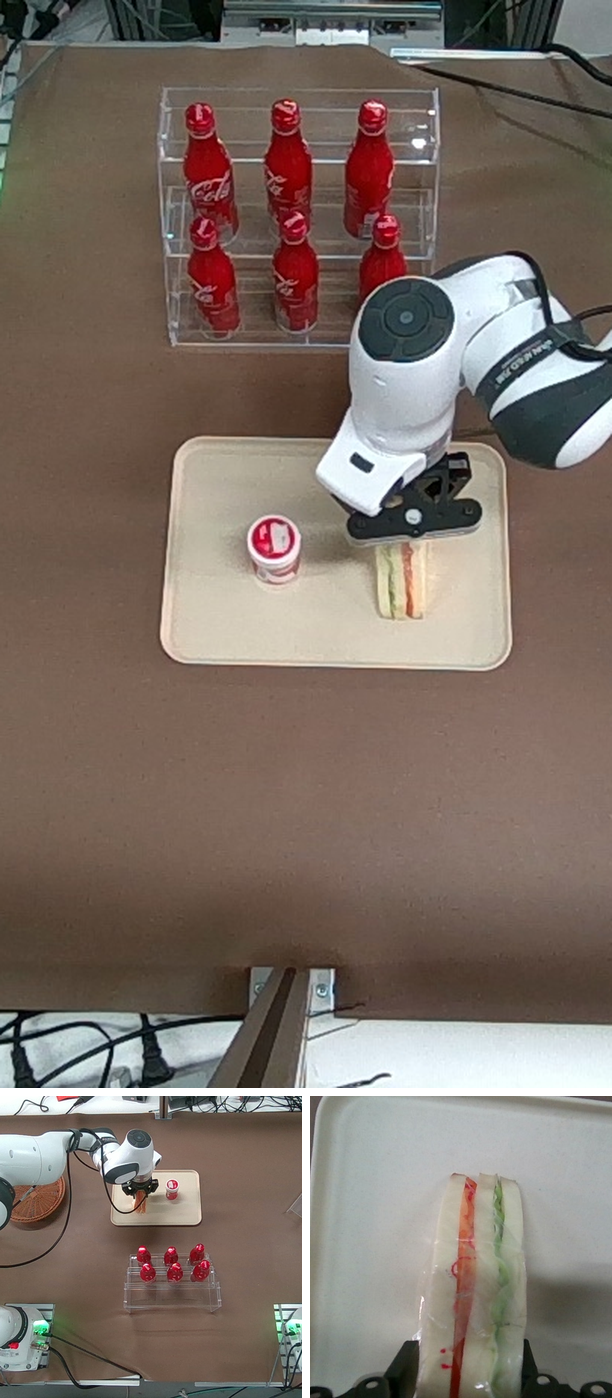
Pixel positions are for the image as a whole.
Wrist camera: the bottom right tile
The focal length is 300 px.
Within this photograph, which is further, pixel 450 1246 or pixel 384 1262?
pixel 384 1262

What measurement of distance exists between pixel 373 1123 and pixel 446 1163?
0.059 m

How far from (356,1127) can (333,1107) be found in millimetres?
19

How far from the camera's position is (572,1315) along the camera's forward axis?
204 mm

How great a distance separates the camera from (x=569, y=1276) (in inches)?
7.97

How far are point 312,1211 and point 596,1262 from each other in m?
0.200

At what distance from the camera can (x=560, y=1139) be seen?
0.197 metres

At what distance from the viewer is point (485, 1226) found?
142 millimetres

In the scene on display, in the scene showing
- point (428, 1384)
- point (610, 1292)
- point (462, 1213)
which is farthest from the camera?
point (610, 1292)

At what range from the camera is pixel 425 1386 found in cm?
12.4

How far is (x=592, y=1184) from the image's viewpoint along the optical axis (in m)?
0.196

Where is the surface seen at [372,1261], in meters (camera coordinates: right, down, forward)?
(-0.063, 0.010, 0.222)

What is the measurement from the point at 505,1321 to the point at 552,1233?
9.7 cm

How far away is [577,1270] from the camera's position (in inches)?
7.92

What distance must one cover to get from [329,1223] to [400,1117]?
0.091m

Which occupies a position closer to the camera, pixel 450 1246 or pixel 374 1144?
pixel 450 1246

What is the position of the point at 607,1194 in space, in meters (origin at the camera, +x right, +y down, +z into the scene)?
(0.100, -0.035, 0.195)

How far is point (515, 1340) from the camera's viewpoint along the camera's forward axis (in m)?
0.125

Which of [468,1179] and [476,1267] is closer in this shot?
[476,1267]

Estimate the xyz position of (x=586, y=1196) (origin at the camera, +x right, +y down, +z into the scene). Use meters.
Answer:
(0.086, -0.034, 0.197)

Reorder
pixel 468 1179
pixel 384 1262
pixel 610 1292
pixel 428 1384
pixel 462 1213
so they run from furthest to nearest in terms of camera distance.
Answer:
pixel 384 1262 > pixel 610 1292 > pixel 468 1179 > pixel 462 1213 > pixel 428 1384

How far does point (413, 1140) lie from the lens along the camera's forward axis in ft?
0.693
